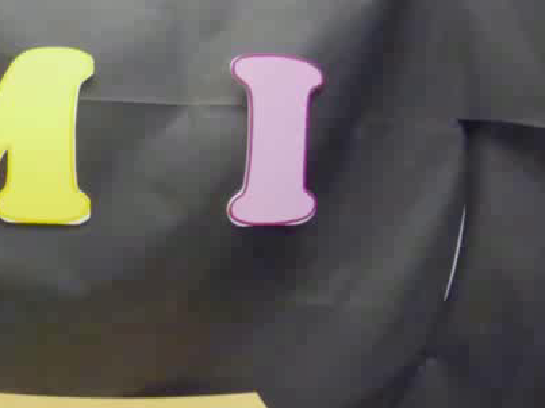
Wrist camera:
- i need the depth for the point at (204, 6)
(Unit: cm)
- In this image, the depth of the point at (204, 6) is roughly 67.6 cm.
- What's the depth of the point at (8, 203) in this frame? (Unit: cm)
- Looking through the camera, the point at (8, 203) is about 54.6 cm away.
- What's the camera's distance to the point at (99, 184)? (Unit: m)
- Relative to the camera, the point at (99, 184) sits at a depth of 0.590 m.
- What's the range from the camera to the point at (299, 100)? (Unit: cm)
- Measured from the camera, the point at (299, 100) is 68.9 cm away.
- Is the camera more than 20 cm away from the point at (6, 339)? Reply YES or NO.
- YES
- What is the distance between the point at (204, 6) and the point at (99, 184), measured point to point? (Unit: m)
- The distance separating the point at (204, 6) and the point at (99, 184) is roughly 0.384 m.
